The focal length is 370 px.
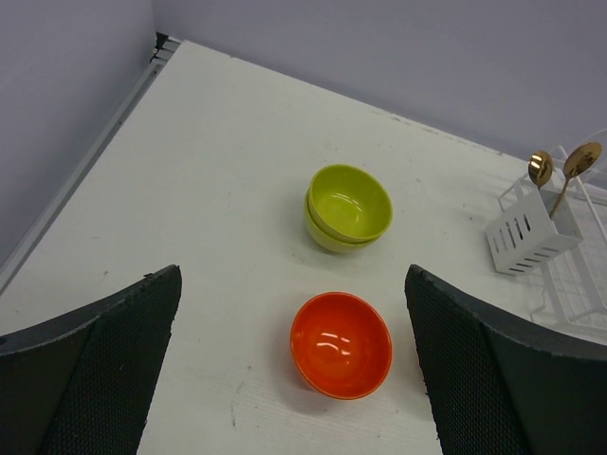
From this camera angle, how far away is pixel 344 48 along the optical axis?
2.139 ft

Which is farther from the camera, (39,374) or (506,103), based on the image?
(506,103)

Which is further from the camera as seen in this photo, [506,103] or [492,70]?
[506,103]

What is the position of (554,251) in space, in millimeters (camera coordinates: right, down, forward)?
(339, 29, 506)

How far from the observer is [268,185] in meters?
0.54

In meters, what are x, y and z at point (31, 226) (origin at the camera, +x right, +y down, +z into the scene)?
(-0.334, -0.005, 0.439)

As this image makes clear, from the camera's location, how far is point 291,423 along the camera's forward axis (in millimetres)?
379

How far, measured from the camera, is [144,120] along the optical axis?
0.54 m

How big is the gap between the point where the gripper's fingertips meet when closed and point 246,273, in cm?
31.5

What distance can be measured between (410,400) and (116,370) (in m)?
0.40

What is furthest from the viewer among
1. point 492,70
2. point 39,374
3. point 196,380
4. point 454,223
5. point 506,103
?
point 506,103

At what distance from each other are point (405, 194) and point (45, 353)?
0.58m

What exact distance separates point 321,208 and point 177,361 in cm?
25.5

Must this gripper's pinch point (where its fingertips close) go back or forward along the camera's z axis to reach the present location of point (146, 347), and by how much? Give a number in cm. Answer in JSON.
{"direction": "back", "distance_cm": 2.9}

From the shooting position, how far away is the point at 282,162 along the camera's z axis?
570mm

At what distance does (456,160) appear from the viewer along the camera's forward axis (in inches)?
27.37

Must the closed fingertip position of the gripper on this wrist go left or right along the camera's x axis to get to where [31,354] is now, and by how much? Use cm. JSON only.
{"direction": "left", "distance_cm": 4.6}

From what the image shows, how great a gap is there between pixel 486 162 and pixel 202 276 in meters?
0.58

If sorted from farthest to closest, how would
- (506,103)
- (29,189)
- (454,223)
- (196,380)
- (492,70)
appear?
(506,103) > (492,70) > (454,223) > (29,189) > (196,380)

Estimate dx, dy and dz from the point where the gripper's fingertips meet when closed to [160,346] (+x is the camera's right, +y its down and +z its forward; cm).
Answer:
(-4.5, 1.7, -1.7)

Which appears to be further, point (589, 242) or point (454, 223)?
point (589, 242)

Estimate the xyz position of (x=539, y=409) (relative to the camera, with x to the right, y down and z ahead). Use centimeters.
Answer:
(4.0, 3.1, 6.3)

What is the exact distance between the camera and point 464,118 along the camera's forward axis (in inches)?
28.57

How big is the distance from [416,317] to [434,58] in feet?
2.07

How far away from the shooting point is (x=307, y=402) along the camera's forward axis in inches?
15.50

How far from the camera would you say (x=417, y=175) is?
64.0 cm

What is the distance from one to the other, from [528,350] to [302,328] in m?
0.34
